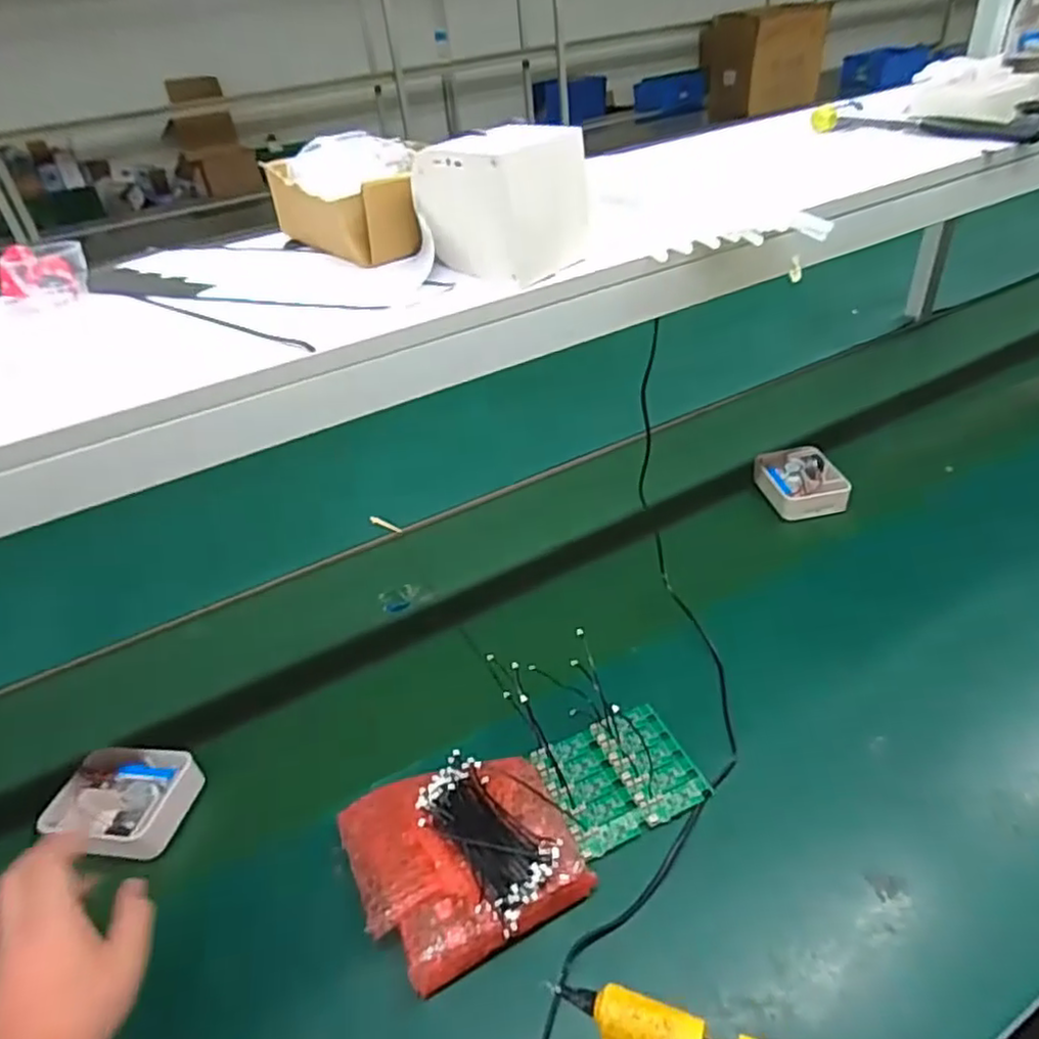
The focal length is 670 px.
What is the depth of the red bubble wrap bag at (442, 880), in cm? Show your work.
Endpoints: (366, 930), (561, 814)
Actual size ≈ 20.6 cm
Size in the image = √((561 − 366)² + (930 − 814)²) = 227 px
Distance from the camera = focal length × actual size ÷ size in the image = 670 × 20.6 ÷ 227 = 60.8 cm
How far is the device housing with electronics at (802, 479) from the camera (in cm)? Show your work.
Endpoints: (754, 484), (850, 484)
Actual size ≈ 14.5 cm
Size in the image = 850 − 754 = 96 px
Distance from the camera = focal length × actual size ÷ size in the image = 670 × 14.5 ÷ 96 = 101.2 cm
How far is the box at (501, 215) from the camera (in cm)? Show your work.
Endpoints: (412, 196), (588, 196)
Actual size ≈ 14.2 cm
Size in the image = 588 − 412 = 176 px
Distance from the camera = focal length × actual size ÷ size in the image = 670 × 14.2 ÷ 176 = 54.1 cm
